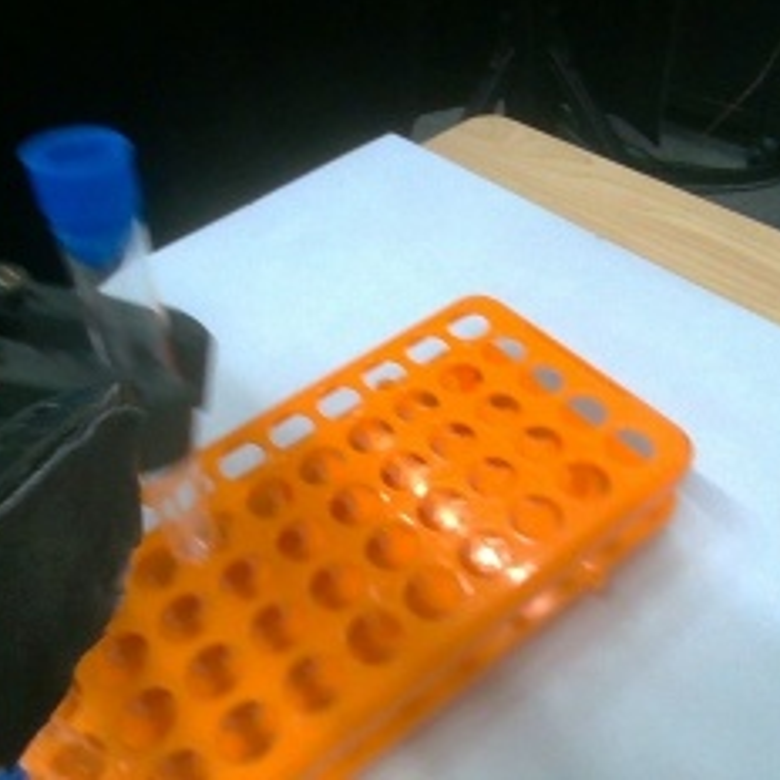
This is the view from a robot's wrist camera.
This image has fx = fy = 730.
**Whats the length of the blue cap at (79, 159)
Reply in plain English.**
The overall length of the blue cap at (79, 159) works out to 0.022 m.

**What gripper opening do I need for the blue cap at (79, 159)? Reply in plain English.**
To grasp the blue cap at (79, 159), the gripper must open about 0.015 m.

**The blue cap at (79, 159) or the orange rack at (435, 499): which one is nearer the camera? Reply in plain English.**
Of the blue cap at (79, 159) and the orange rack at (435, 499), the shallower in depth is the blue cap.

